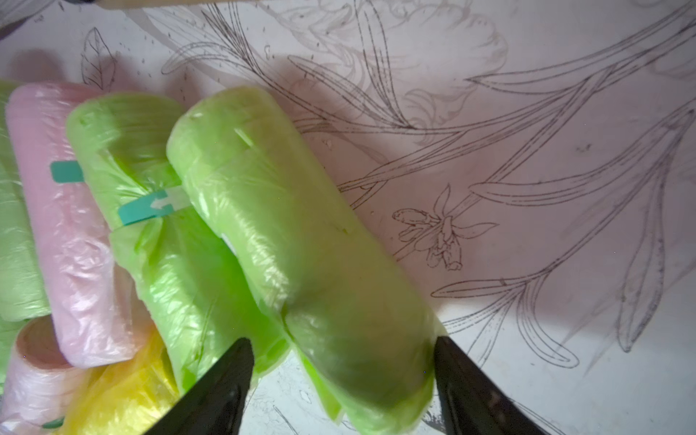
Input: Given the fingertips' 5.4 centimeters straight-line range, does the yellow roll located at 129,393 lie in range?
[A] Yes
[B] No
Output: B
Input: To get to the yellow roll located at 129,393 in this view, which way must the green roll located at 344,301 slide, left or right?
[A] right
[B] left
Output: B
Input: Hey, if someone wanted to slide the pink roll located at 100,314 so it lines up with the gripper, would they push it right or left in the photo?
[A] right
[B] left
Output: A
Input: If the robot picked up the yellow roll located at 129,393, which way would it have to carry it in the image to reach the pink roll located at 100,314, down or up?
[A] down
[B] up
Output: B
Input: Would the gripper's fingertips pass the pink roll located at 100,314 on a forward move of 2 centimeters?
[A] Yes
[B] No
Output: B
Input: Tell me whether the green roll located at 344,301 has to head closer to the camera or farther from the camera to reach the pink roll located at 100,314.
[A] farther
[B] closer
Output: A
